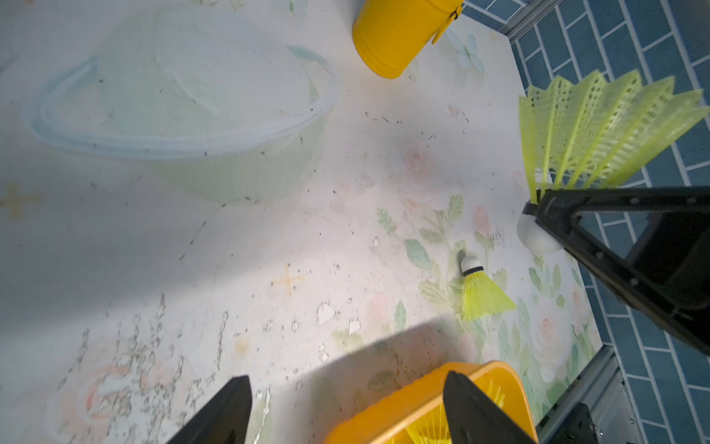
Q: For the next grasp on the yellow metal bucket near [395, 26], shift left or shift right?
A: Right.
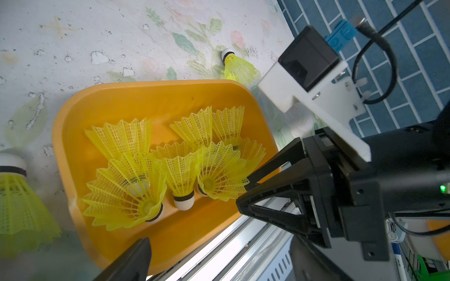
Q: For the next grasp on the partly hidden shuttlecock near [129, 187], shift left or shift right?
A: Left.
